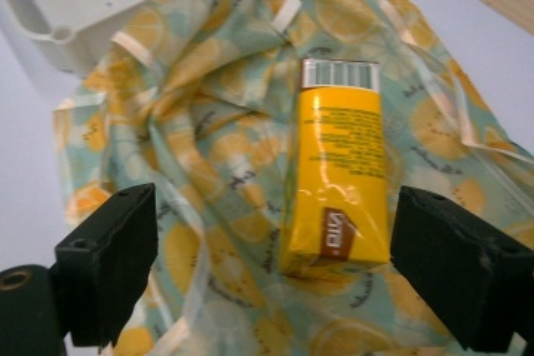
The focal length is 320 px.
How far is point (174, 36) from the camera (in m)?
0.181
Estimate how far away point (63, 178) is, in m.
0.212
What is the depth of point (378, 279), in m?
0.174
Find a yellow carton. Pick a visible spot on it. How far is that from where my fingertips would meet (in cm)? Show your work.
Where the fingertips would meet: pixel (268, 197), depth ≈ 11.2 cm
Yellow carton: pixel (338, 163), depth ≈ 14.5 cm
Forward = object depth - fingertip depth = 14.5 - 11.2 = 3.3 cm
Right of the fingertips ≈ 3.4 cm
Down from the fingertips ≈ -1.3 cm
Total distance = √(forward² + right² + down²) = √(3.3² + 3.4² + (-1.3)²) = 4.9 cm
